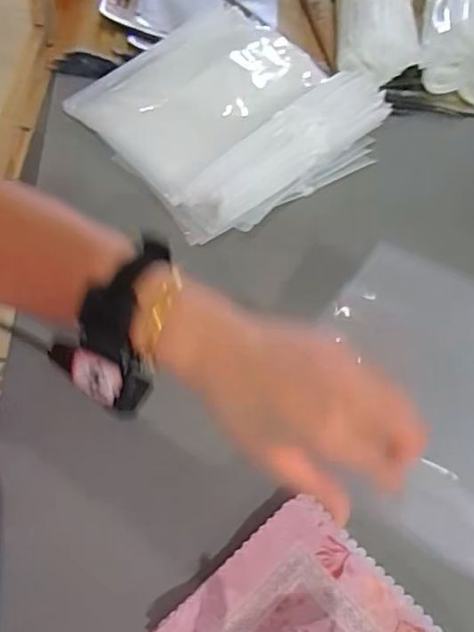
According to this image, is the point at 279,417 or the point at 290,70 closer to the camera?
the point at 279,417

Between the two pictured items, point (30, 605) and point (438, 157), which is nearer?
point (30, 605)

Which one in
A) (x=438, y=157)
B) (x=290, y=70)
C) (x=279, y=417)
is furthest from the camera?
(x=438, y=157)

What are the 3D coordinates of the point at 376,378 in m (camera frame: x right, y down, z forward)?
(0.077, 0.037, 0.332)

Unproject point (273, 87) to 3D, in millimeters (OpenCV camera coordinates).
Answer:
(36, -254, 667)

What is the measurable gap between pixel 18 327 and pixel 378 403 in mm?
241

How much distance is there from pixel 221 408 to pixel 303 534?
0.145 meters

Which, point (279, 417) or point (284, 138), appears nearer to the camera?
point (279, 417)

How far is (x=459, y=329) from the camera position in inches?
15.39

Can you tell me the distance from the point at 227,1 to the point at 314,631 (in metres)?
0.689

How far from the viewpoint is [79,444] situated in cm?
45.0

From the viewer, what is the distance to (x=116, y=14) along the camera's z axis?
66.6 cm

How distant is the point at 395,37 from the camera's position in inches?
24.77

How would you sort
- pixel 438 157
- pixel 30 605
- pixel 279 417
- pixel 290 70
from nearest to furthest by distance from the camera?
pixel 279 417 < pixel 30 605 < pixel 290 70 < pixel 438 157

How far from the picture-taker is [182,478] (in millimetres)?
448

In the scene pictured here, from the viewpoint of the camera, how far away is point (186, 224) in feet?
1.877

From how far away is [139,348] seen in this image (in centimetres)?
34.5

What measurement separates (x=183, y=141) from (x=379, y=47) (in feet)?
0.753

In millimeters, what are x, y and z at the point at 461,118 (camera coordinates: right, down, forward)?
(251, -224, 705)

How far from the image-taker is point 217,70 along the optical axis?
0.658m

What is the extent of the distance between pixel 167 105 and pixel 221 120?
6.2 centimetres

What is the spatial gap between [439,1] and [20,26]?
50.9cm

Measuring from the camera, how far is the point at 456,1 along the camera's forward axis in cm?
68.7
